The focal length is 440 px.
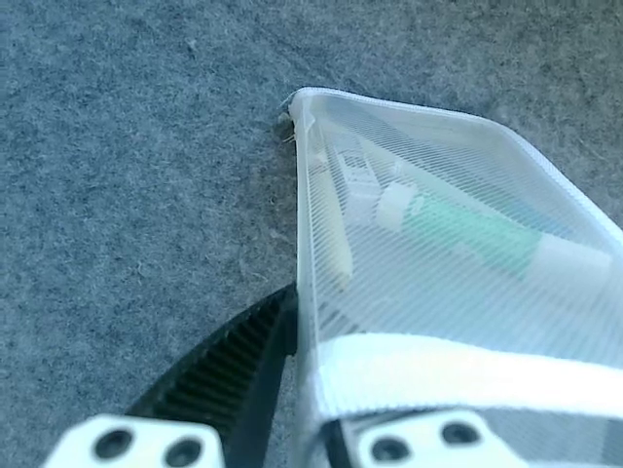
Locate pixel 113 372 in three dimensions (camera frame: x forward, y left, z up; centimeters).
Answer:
(23.8, 10.7, -7.6)

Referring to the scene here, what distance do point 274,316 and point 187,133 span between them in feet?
0.565

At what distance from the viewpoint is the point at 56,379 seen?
0.234 metres

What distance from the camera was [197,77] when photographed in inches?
10.28

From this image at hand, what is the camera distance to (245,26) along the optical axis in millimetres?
268

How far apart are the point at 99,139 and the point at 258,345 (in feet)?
0.640

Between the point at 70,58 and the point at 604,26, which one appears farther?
the point at 604,26

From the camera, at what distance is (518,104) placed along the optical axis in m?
0.288

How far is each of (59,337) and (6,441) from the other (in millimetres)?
59

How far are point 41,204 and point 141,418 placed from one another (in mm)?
205

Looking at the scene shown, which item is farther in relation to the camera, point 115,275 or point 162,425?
point 115,275

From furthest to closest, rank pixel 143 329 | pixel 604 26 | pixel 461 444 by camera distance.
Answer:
pixel 604 26 → pixel 143 329 → pixel 461 444

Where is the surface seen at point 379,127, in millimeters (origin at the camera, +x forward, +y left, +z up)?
(255, -38, 61)

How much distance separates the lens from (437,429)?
0.244ft

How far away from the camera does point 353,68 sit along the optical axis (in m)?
0.275

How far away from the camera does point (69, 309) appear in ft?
0.782

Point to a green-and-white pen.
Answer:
[471,241]

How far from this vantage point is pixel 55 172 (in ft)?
0.803
